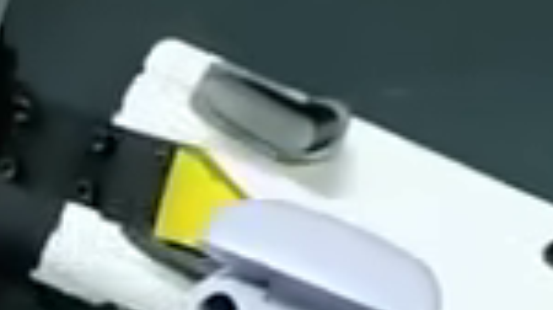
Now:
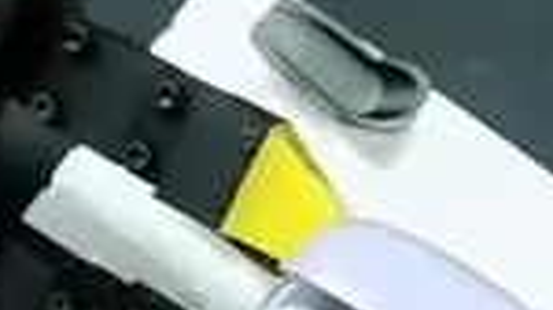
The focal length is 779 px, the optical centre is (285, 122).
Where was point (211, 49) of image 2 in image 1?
[158, 118]
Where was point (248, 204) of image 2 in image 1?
[172, 211]
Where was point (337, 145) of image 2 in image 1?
[280, 181]
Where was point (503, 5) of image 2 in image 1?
[411, 34]
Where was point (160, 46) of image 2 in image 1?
[115, 126]
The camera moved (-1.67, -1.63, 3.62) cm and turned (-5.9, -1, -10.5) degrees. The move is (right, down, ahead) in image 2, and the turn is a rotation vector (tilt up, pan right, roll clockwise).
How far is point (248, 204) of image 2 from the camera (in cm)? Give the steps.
Match in image 1: (172, 211)
Lens distortion: small
With the camera's turn undone = (172, 211) rotated by (5.9, 1, 10.5) degrees = (179, 110)
Parallax in y = 110 - 204 = -94 px
Pixels from centre = 110 - 122 = -12 px
Depth = (focal length * move down - pixels from centre * move ahead) / parallax = (779 * (-1.63) - (-12) * 3.62) / (-94) = (-1269.77 - (-43.44)) / (-94) = -1226.33 / (-94) = 13.0 cm
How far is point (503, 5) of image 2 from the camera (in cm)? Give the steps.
Match in image 1: (411, 34)
Lens distortion: too large to triangulate
Depth by eye ≈ 31.3 cm
